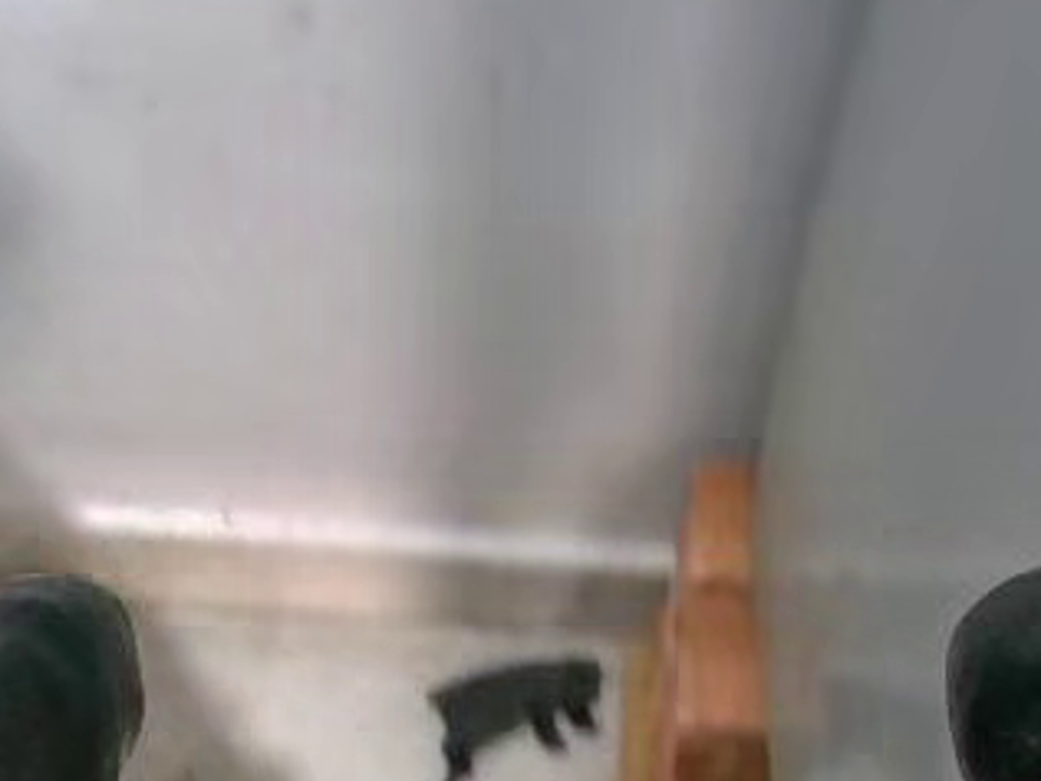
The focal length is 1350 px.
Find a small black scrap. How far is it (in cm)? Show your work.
Location: (495, 703)
Edges: (441, 752), (596, 664)
Apparent size = sqrt((596 - 441)^2 + (752 - 664)^2) = 178 px
Real size: about 12.7 cm
Distance from the camera = focal length * real size / apparent size = 1350 * 12.7 / 178 = 96.3 cm
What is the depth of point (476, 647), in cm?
95.8
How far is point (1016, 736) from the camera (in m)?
0.089
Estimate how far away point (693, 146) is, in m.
0.680
